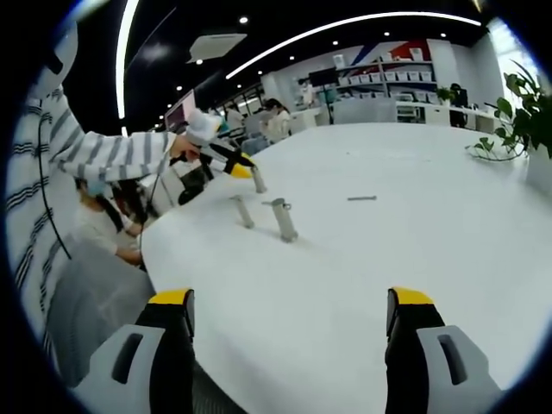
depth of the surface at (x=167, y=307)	0.072 m.
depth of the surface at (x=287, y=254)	0.248 m.
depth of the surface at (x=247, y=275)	0.233 m.
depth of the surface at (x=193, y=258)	0.297 m.
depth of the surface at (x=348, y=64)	3.570 m.
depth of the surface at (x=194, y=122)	0.313 m.
